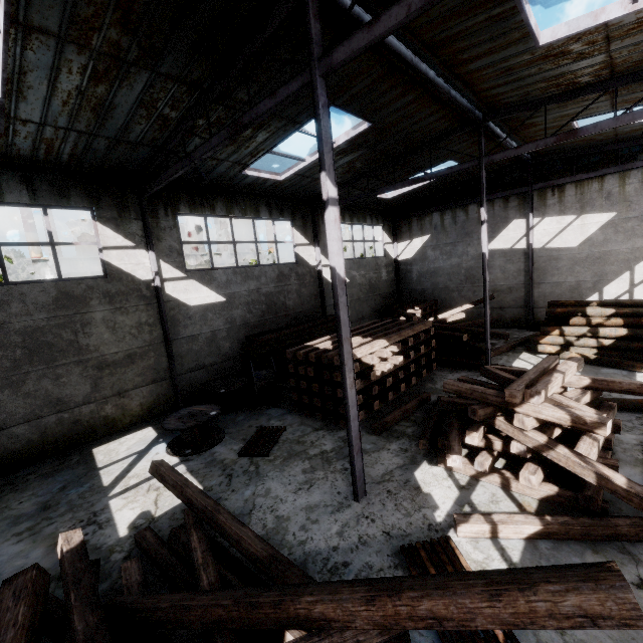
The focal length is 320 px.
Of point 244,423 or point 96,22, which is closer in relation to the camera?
point 96,22

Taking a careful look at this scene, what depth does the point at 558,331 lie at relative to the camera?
12.6 meters

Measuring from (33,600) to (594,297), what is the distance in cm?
2039

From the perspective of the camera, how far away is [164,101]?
7.08 m

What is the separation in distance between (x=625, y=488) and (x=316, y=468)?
16.9 ft

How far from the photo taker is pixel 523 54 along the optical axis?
7.17m

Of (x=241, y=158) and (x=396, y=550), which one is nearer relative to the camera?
(x=396, y=550)

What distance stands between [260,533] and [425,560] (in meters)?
2.69

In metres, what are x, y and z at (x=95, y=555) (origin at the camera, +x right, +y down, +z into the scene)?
(-3.80, 3.94, 5.42)

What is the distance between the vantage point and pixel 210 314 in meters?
12.3

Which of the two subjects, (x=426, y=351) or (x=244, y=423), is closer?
(x=244, y=423)

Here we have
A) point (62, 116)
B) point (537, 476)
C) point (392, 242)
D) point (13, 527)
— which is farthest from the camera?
point (392, 242)

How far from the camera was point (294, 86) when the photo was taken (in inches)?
208

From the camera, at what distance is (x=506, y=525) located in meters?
4.84

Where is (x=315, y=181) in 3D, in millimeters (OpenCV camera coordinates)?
(-235, -5963, 13680)

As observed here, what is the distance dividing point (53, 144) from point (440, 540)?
38.3 ft

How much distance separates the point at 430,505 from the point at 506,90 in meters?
10.6

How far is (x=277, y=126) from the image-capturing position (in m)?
8.88

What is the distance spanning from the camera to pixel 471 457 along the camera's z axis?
6.94 m

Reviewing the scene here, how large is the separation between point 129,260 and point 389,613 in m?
11.1

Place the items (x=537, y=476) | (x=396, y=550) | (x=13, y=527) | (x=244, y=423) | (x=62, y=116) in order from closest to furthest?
(x=396, y=550), (x=537, y=476), (x=13, y=527), (x=62, y=116), (x=244, y=423)

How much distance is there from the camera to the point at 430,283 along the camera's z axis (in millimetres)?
20828

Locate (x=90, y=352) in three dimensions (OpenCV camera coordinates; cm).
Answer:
(-687, 91, 958)
